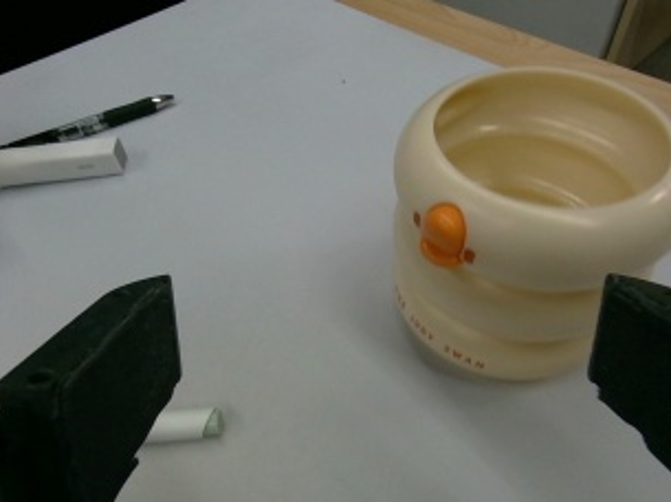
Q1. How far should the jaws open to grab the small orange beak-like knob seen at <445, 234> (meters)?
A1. about 0.015 meters

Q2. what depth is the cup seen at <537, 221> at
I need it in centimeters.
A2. about 14.2 centimeters

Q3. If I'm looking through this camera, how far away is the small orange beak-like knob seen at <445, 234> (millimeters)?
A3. about 150 millimeters

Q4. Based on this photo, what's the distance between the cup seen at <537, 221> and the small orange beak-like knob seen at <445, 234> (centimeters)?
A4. about 2.7 centimeters

